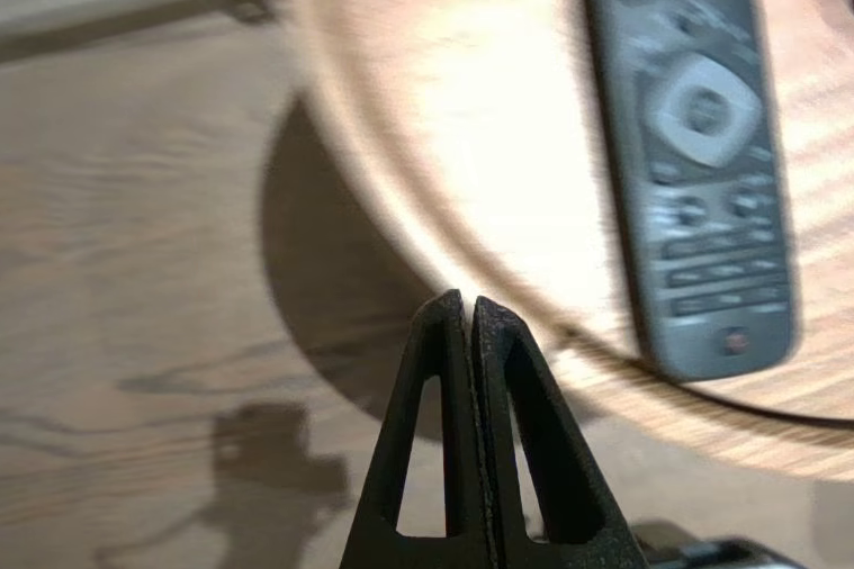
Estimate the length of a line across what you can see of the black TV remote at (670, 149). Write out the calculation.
Actual size ≈ 5.2 cm
Opposite edges: (609, 159), (773, 134)
Size in the image = √((773 - 609)² + (159 - 134)²) = 166 px
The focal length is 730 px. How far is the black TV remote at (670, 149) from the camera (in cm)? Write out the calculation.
Depth = focal length × actual size / size in the image = 730 × 5.2 / 166 = 22.9 cm
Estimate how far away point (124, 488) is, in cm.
85.7
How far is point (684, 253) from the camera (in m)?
0.232
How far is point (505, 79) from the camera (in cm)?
24.7
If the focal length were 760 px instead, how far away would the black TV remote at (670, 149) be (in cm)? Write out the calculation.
Depth = focal length × actual size / size in the image = 760 × 5.2 / 166 = 23.8 cm
